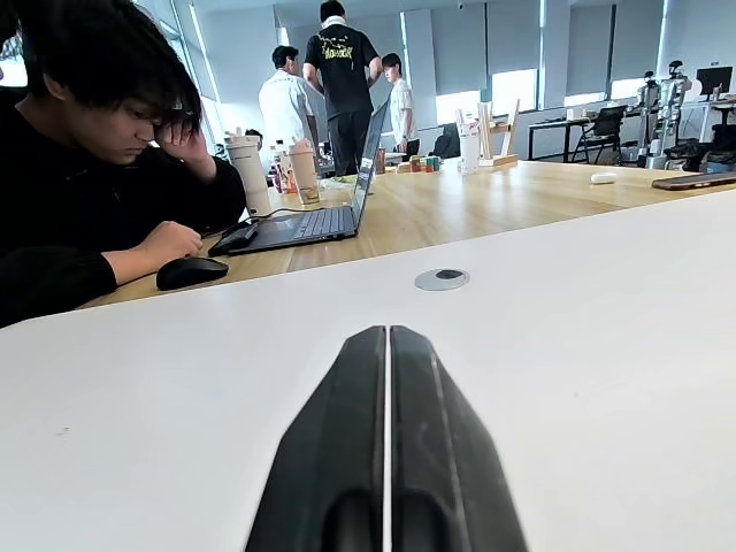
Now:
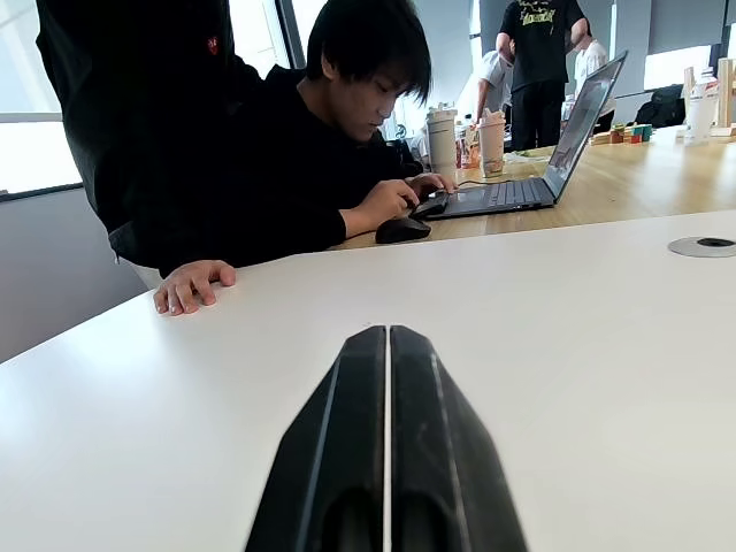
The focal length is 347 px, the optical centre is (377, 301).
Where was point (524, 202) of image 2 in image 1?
[329, 233]
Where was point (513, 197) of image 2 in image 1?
[320, 227]
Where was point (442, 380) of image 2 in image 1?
on the gripper
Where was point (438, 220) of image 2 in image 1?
[242, 254]
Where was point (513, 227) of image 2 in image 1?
[316, 260]
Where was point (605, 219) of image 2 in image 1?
[394, 248]
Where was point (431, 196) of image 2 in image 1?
[241, 226]
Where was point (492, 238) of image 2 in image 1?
[289, 277]
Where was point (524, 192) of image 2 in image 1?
[332, 222]
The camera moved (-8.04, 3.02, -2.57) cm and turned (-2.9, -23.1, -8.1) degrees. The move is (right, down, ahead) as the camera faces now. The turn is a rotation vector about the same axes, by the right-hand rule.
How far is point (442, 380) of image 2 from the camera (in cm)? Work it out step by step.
Same point in image 1: it moves with the camera, so can't triangulate
Estimated depth ≈ 6.9 cm
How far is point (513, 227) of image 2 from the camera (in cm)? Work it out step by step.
Same point in image 1: (316, 260)
Lens distortion: small
Corrected for the turn = (316, 260) rotated by (2.9, 23.1, 8.1) degrees = (466, 243)
Disparity in x = 466 - 513 = -47 px
Pixels from centre = 466 - 377 = 89 px
Depth = (focal length * move right - pixels from centre * move ahead) / disparity = (347 * (-8.04) - 89 * (-2.57)) / (-47) = (-2789.88 - (-228.73)) / (-47) = -2561.15 / (-47) = 54.5 cm
